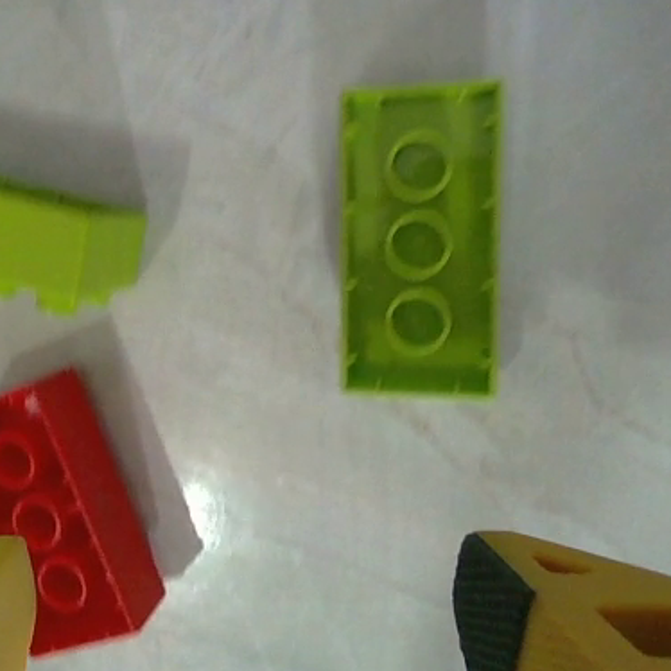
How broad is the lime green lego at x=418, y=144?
Approximately 3.1 cm.
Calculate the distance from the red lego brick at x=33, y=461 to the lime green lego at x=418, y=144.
Around 11.2 cm.
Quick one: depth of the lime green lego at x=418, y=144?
I'd estimate 14.4 cm.
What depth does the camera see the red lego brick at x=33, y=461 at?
The depth is 16.6 cm.
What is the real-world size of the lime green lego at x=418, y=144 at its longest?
It's about 6.2 cm long.
